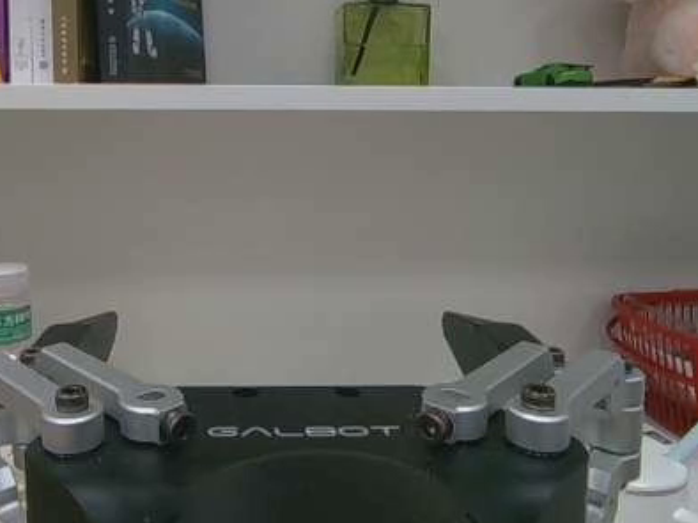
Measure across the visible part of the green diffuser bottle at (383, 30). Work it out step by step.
Actual span ≈ 9.5 cm
Edge pixels: (339, 30), (431, 30)
Apparent span = 431 - 339 = 92 px
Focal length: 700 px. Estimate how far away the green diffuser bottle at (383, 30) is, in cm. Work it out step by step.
Distance from the camera = focal length × actual span / apparent span = 700 × 9.5 / 92 = 72.3 cm
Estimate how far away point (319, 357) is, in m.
0.783
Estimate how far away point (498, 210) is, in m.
0.784
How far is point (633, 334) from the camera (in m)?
0.735
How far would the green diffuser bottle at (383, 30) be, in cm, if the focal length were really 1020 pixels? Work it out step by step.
Distance from the camera = focal length × actual span / apparent span = 1020 × 9.5 / 92 = 105.3 cm
